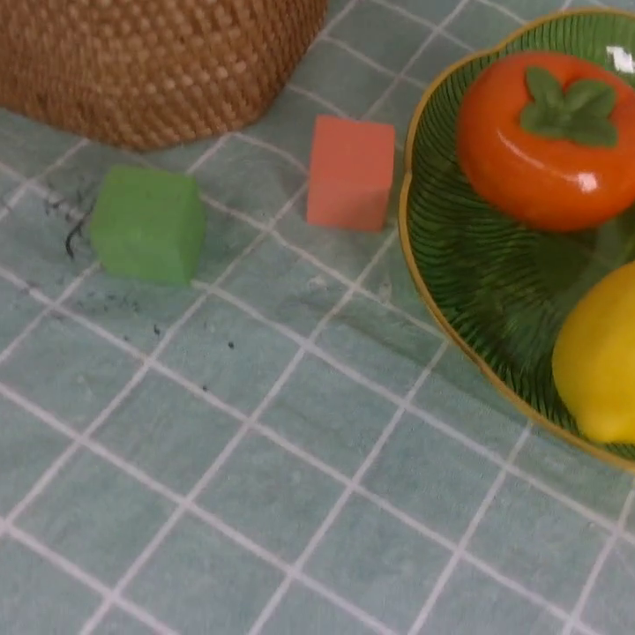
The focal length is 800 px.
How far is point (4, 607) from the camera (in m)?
0.271
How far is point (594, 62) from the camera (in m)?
0.397
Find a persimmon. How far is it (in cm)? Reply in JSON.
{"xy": [557, 129], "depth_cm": 33.3}
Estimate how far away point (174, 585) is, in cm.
28.2
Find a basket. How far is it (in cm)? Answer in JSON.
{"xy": [145, 73], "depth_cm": 33.2}
